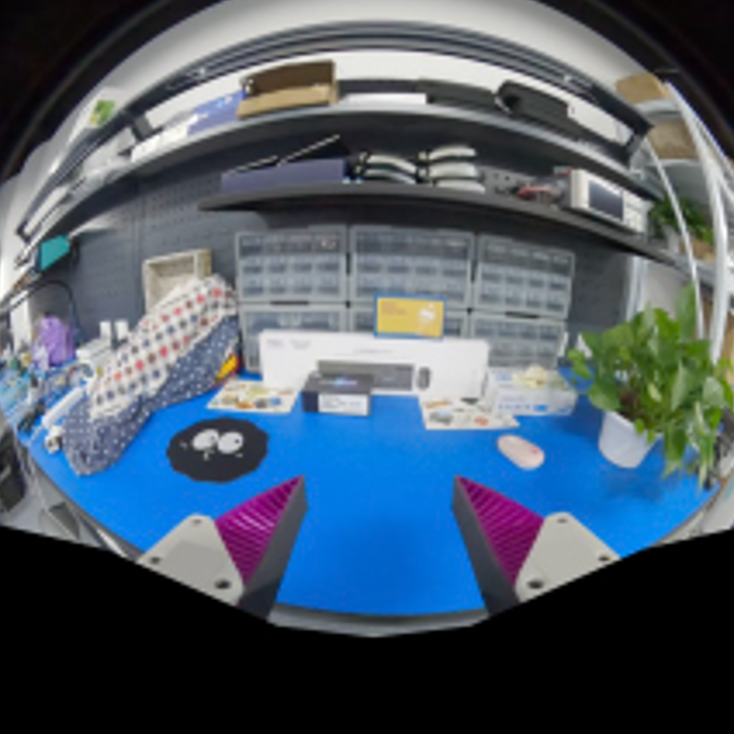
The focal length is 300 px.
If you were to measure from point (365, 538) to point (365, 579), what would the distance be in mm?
67

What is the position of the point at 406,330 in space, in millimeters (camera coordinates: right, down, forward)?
(87, -79, 653)

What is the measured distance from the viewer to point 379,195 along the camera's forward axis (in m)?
0.528

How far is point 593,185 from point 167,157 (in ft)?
3.635

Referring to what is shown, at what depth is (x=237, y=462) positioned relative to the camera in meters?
0.480

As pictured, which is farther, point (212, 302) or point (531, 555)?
point (212, 302)

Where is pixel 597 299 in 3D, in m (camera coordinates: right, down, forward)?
(0.783, -0.228, 0.789)

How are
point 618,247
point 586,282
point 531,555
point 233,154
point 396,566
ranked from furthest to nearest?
point 586,282 > point 233,154 > point 618,247 > point 396,566 > point 531,555

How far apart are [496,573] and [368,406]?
562 mm

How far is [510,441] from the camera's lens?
0.507m

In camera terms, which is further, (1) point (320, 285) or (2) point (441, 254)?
(1) point (320, 285)

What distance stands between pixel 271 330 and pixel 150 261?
559 mm

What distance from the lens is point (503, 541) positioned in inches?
3.35

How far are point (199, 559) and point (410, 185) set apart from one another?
56.7 centimetres

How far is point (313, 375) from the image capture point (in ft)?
2.256

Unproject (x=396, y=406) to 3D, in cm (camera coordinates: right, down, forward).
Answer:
(6.6, 8.9, 67.5)

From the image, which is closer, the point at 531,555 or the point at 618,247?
the point at 531,555

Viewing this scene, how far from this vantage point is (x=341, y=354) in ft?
2.257

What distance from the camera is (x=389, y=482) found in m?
0.455

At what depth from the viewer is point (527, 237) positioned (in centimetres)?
74.4

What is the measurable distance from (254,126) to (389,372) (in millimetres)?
714

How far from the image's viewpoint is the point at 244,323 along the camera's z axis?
74.6 centimetres

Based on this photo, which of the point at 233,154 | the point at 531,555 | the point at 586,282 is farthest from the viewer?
the point at 586,282
